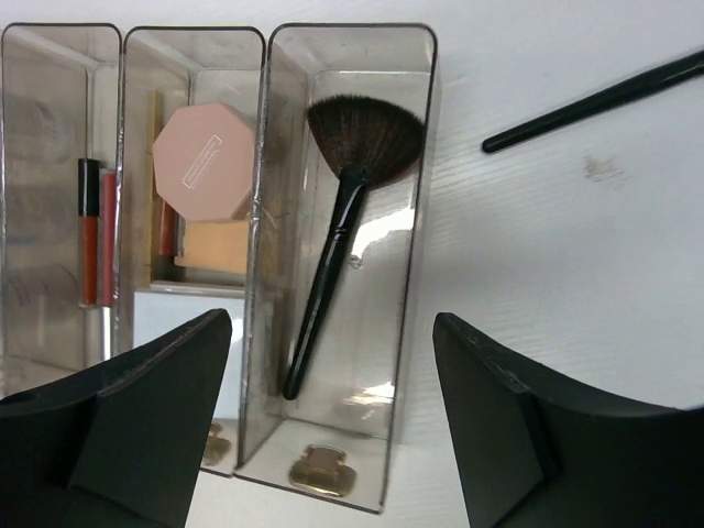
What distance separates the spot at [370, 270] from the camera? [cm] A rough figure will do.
26 cm.
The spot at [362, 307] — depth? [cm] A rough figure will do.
26 cm.
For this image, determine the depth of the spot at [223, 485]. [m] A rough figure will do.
0.31 m.
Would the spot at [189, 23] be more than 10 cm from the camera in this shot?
Yes.
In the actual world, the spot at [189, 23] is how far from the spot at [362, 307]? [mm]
211 mm.
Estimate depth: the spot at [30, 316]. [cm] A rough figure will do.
27 cm.
